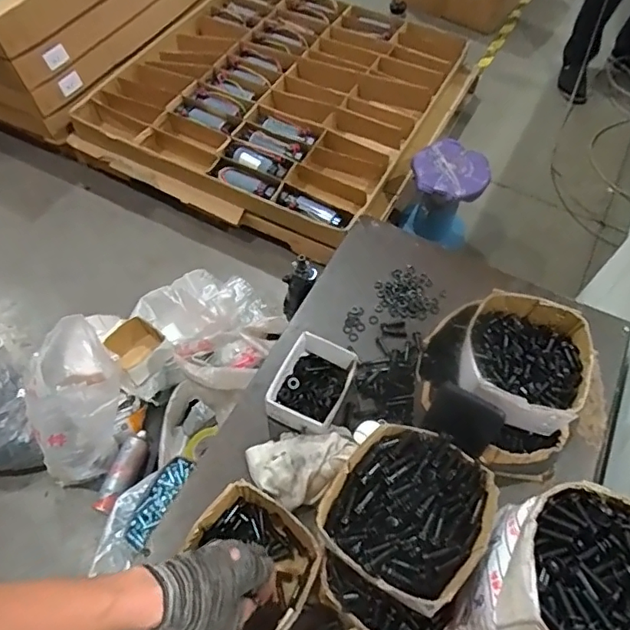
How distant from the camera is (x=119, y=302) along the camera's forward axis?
1.718m

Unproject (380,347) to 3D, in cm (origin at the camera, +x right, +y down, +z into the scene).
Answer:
(10.0, 5.0, 78.3)

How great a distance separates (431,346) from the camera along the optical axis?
0.727 metres

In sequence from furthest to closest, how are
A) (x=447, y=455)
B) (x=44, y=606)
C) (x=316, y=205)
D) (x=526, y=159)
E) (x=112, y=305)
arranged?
(x=526, y=159), (x=112, y=305), (x=316, y=205), (x=447, y=455), (x=44, y=606)

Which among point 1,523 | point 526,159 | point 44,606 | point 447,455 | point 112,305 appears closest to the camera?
point 44,606

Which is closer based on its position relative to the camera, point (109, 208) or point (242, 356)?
point (242, 356)

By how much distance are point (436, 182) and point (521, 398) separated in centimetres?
101.1

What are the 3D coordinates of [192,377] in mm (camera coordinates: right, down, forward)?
(-237, 121, 993)

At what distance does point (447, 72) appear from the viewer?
6.116 feet

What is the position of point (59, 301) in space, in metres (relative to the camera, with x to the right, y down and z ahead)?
(-0.848, -0.044, 1.700)

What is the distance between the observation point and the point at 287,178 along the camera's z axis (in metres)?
1.602

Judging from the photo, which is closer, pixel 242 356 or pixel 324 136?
pixel 242 356

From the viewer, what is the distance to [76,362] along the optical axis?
4.134 ft

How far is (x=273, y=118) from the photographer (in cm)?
174.3

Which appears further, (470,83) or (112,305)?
(470,83)

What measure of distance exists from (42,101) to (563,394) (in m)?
1.737

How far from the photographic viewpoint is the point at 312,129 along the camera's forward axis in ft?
5.660

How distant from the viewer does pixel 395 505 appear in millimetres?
530

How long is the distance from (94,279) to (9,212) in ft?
1.189

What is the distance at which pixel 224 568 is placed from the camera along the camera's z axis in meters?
0.488

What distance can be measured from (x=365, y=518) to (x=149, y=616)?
221 mm

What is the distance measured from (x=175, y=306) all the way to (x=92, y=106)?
82.6cm

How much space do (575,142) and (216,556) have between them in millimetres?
2062
